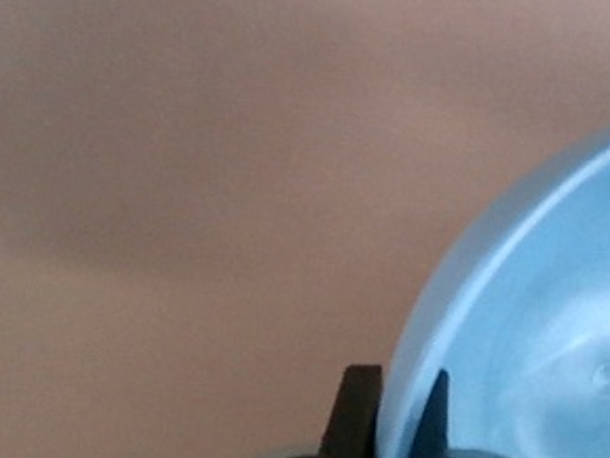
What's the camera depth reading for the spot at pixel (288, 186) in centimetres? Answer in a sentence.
The spot at pixel (288, 186) sits about 37.2 cm away.
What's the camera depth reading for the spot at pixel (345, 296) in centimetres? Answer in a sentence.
The spot at pixel (345, 296) sits about 39.5 cm away.
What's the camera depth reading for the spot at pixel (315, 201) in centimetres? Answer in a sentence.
The spot at pixel (315, 201) sits about 37.6 cm away.
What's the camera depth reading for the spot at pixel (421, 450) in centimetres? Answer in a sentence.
The spot at pixel (421, 450) sits about 13.2 cm away.
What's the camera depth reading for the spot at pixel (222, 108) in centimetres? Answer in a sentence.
The spot at pixel (222, 108) sits about 35.8 cm away.
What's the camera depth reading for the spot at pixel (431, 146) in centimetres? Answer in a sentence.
The spot at pixel (431, 146) sits about 36.8 cm away.
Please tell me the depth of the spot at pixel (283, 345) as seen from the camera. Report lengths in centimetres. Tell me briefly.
40.3 cm, roughly.
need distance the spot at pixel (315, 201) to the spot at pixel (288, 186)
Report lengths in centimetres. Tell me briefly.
1.4 cm or so.
